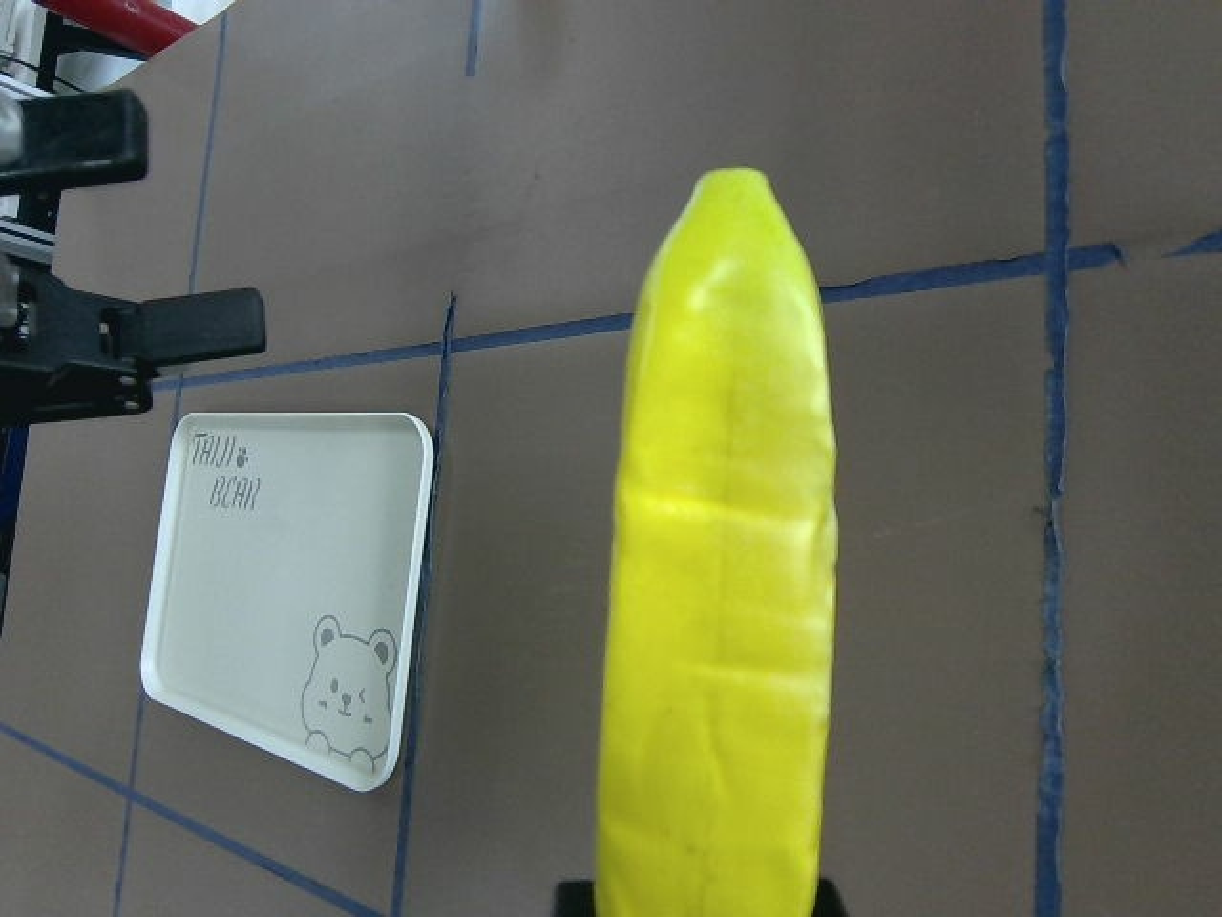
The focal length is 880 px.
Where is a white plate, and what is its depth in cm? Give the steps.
Position in the image: (291, 539)
Edge pixels: (266, 749), (302, 414)
Apparent size = sqrt((302 - 266)^2 + (749 - 414)^2) = 337 px
Physical size ≈ 26.9 cm
Distance from the camera = focal length * physical size / apparent size = 880 * 26.9 / 337 = 70.2 cm
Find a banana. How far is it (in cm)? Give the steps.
Position in the image: (722, 558)
Edge pixels: (616, 539), (835, 552)
Apparent size = sqrt((835 - 616)^2 + (552 - 539)^2) = 219 px
Physical size ≈ 2.6 cm
Distance from the camera = focal length * physical size / apparent size = 880 * 2.6 / 219 = 10.4 cm
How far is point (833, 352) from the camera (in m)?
0.445
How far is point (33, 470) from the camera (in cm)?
110.3
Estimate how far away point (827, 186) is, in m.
0.459
